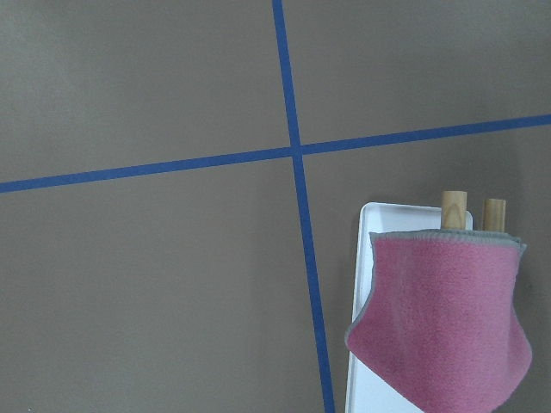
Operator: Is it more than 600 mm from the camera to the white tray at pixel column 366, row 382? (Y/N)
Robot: N
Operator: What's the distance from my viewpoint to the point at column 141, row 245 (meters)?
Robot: 0.395 m from the camera.
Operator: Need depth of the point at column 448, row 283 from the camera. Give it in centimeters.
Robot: About 25.2 cm from the camera.
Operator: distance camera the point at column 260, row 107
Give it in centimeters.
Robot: Its depth is about 40.1 cm.
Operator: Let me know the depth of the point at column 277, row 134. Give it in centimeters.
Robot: Maybe 39.9 cm.
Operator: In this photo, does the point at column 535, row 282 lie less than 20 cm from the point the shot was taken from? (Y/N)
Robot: N
